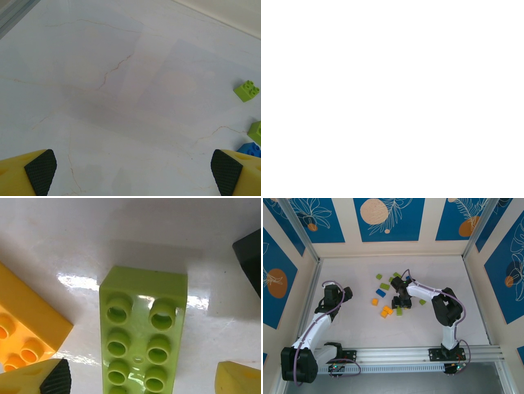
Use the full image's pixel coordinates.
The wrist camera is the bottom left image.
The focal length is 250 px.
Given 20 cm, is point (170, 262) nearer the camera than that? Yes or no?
yes
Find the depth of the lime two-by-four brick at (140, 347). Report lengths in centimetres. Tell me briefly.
The lime two-by-four brick at (140, 347) appears at a camera distance of 10.2 cm.
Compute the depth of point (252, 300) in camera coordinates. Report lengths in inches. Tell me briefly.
Relative to the camera, point (252, 300) sits at a depth of 4.0 in.
